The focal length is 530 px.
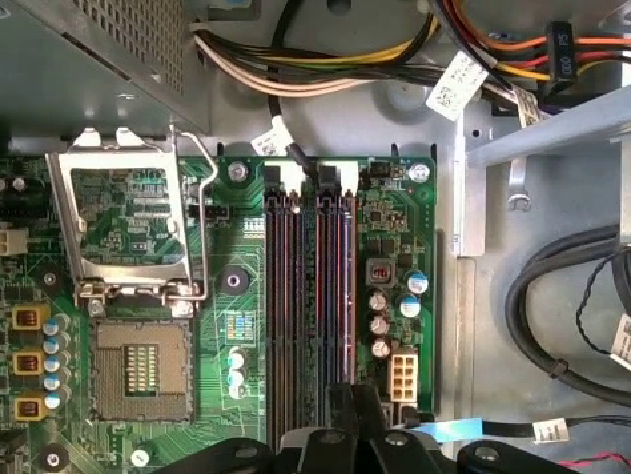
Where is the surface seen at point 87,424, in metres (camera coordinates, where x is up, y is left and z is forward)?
(-0.077, 0.094, 0.215)

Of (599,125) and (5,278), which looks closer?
(599,125)

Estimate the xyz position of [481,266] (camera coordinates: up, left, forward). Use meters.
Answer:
(-0.013, -0.071, 0.226)

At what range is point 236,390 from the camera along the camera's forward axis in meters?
0.21

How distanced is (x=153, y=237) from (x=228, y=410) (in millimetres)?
77

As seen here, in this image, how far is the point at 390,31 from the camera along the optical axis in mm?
216

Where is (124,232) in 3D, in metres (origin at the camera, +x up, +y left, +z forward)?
(0.002, 0.077, 0.211)

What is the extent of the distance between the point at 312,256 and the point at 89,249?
0.09 metres

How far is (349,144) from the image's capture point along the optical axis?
0.718 feet

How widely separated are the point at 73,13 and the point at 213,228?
0.12 metres

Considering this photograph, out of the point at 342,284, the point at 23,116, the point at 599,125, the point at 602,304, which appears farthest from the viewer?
the point at 602,304

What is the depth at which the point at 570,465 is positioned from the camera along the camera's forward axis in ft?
0.74

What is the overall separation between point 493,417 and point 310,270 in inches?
4.15

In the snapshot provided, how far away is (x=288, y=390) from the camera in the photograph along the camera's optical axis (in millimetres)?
209

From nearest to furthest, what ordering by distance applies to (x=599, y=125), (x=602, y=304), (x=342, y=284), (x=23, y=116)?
(x=599, y=125), (x=23, y=116), (x=342, y=284), (x=602, y=304)

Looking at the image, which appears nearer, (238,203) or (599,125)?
(599,125)

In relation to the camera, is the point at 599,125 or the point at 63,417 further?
the point at 63,417

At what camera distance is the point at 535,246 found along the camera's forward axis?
0.23 m

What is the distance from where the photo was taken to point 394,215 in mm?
210

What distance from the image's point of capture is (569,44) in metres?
0.18

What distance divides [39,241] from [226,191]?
0.259 ft

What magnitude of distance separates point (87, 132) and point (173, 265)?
5.8cm

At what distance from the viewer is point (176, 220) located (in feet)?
0.64
